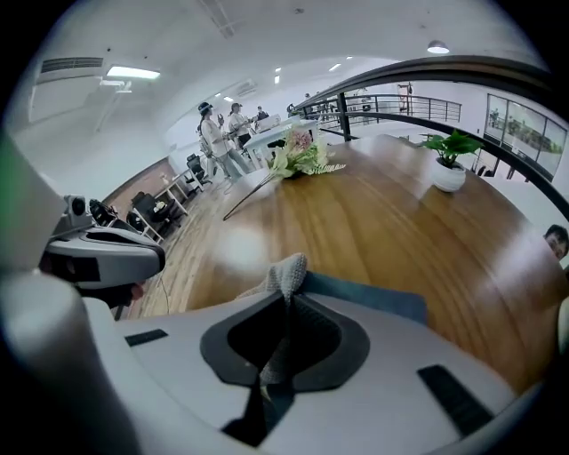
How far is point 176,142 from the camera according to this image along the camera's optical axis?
117.39 inches

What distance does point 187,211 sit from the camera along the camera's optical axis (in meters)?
2.72

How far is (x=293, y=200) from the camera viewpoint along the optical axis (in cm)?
24.5

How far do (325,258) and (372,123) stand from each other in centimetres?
485.8

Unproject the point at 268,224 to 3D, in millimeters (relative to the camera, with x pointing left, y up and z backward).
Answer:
(30, 4, -218)

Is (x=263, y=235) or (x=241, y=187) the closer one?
(x=263, y=235)

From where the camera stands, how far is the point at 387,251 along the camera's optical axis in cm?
12.3

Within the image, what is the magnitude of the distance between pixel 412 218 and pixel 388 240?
0.176ft

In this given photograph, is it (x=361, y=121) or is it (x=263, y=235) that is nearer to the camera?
(x=263, y=235)

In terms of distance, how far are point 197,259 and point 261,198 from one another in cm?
155.8

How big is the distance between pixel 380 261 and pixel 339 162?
27.0 centimetres

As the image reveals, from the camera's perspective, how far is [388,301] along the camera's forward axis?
81 mm

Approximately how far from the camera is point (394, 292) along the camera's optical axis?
8.3cm

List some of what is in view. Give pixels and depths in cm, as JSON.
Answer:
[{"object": "cloth", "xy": [287, 272], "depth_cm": 10.1}]

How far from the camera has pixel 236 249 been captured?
201 millimetres

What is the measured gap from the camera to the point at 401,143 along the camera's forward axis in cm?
29.2

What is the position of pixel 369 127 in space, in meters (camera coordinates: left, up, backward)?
(-2.283, 2.755, -2.898)

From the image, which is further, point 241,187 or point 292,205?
point 241,187
